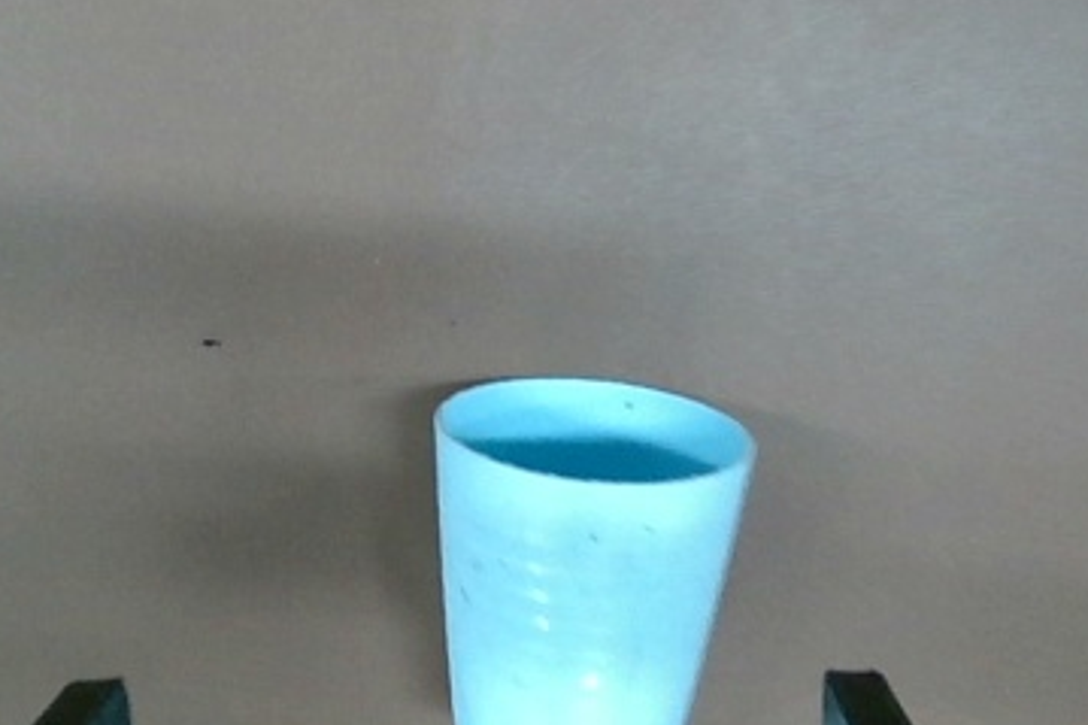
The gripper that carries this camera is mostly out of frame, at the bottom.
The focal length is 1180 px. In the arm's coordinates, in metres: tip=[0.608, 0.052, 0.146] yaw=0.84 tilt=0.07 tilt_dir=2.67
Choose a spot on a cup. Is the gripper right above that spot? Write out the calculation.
Cup: pixel (592, 495)
Going straight down, the gripper lands at: (508, 539)
Gap right in the picture ≈ 0.018 m
Gap up in the picture ≈ 0.010 m
Picture right, in the arm's axes = (cos(yaw), sin(yaw)) = (cos(0.84), sin(0.84)) = (0.667, 0.745)
Picture up, in the arm's axes = (-sin(yaw), cos(yaw)) = (-0.745, 0.667)
Move = gap right × picture right + gap up × picture up = 0.018 × (0.667, 0.745) + 0.010 × (-0.745, 0.667) = (0.005, 0.020) m
Goal = tip + move = (0.608, 0.052) + (0.005, 0.020) = (0.613, 0.072) m
Distance to move = √(0.005² + 0.020²) = 0.021 m
Lined up (within 0.02 m)? 0.021 ≥ 0.02, so no
